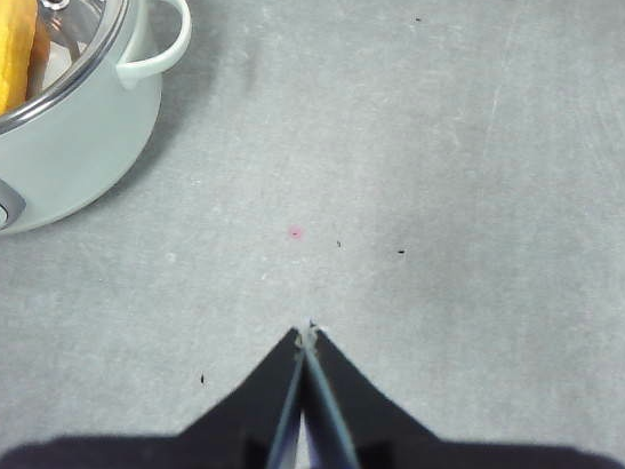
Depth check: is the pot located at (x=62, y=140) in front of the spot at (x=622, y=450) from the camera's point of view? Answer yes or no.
Yes
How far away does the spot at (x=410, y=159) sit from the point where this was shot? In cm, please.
Roughly 45.7cm
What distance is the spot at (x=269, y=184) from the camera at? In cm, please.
Roughly 43.0cm
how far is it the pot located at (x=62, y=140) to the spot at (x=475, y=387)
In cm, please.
Roughly 33.4cm
